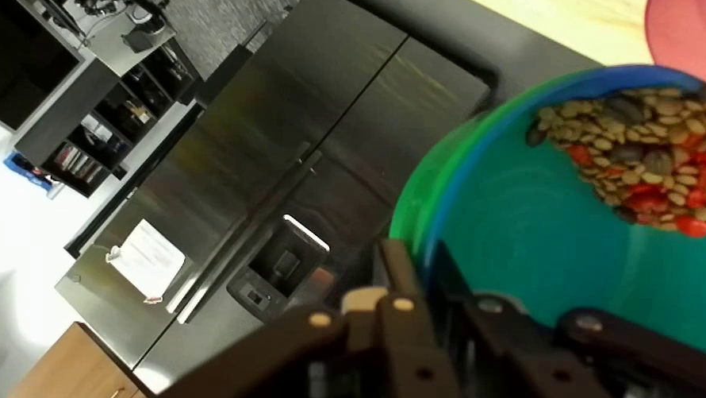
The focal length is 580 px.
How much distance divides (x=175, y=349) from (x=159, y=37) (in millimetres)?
2194

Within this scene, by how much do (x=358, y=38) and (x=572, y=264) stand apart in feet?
7.42

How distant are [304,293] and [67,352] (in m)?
1.09

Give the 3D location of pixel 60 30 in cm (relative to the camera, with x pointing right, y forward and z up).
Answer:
(-175.6, 340.4, 101.2)

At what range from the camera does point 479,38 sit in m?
2.19

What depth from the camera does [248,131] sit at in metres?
2.40

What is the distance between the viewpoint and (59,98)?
3.52 meters

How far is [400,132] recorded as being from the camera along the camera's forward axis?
2.33 metres

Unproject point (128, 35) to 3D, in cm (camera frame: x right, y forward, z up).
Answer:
(-143.5, 364.3, 104.3)

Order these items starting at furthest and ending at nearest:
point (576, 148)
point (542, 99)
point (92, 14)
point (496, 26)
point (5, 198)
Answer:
point (5, 198) > point (92, 14) > point (496, 26) > point (576, 148) > point (542, 99)

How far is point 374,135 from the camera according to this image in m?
2.34

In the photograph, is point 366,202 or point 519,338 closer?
point 519,338

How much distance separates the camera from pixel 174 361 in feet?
8.02

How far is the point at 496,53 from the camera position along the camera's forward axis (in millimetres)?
2198

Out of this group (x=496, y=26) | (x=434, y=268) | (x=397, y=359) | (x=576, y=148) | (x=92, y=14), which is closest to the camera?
(x=397, y=359)

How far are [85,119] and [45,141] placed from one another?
30.1 centimetres

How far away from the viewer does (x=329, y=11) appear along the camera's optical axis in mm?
2419

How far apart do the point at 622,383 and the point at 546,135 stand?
0.11 m

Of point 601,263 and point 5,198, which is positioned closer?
point 601,263

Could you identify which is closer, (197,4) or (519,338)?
(519,338)

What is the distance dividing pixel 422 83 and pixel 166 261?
1.28 meters

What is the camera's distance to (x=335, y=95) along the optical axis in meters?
2.37

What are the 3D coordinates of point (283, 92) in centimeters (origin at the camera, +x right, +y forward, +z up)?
(-28.9, 240.3, 44.0)
